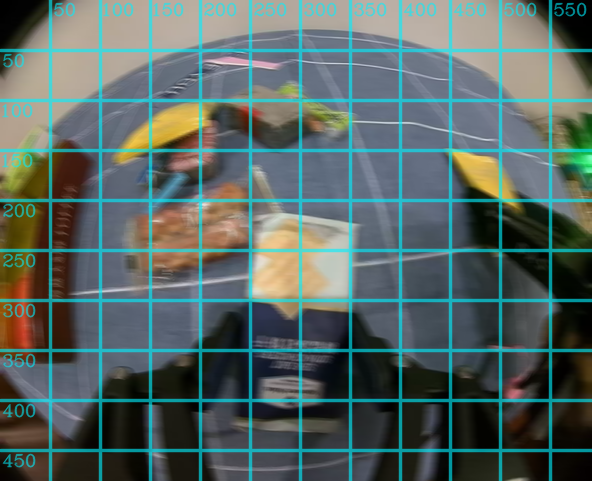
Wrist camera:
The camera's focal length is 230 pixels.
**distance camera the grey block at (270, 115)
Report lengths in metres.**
I'd say 0.138 m.

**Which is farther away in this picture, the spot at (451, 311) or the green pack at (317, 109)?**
My answer is the green pack at (317, 109).

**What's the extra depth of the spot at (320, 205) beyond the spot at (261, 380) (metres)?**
0.050 m behind.

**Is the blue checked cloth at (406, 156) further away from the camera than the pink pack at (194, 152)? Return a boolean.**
true

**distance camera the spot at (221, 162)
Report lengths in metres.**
About 0.159 m.

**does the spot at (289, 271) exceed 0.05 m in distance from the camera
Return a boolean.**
true

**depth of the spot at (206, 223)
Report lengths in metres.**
I'd estimate 0.126 m.

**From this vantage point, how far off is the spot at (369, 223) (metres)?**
Estimated at 0.141 m.

